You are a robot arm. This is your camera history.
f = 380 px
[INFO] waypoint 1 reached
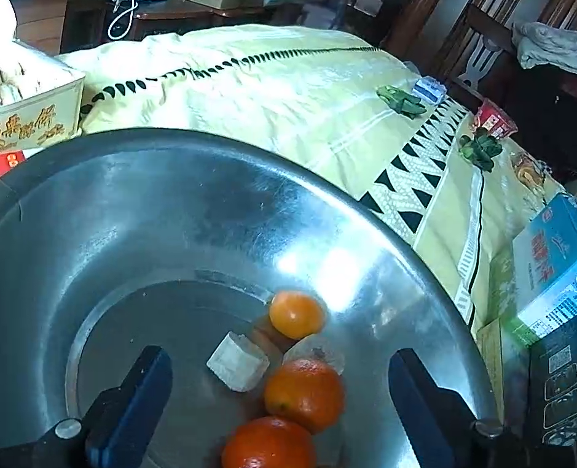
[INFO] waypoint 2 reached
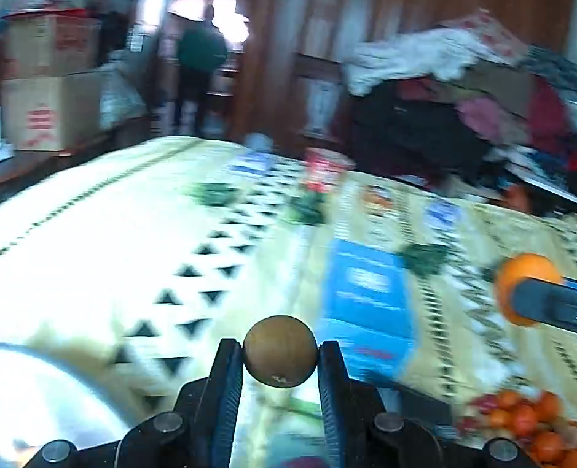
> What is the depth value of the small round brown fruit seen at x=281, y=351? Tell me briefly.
Close to 11.3 centimetres.
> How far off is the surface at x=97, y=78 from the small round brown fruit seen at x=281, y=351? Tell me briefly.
Straight line: 192.8 centimetres.
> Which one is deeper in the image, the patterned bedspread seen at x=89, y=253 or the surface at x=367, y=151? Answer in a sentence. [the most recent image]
The more distant is the surface at x=367, y=151.
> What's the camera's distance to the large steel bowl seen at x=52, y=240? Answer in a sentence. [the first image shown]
Its depth is about 16.3 centimetres.
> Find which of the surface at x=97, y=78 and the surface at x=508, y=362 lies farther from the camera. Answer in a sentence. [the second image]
It would be the surface at x=97, y=78.
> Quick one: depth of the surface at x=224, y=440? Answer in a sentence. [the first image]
The surface at x=224, y=440 sits about 18.3 centimetres away.
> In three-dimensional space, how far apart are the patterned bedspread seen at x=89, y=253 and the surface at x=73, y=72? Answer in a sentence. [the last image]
I'd say 132.6 centimetres.
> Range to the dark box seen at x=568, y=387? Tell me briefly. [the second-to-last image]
23.0 centimetres, roughly.
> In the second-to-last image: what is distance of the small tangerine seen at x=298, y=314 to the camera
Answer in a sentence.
It's 24.8 centimetres away.
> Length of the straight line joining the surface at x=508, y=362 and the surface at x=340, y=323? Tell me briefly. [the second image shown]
Around 42.7 centimetres.
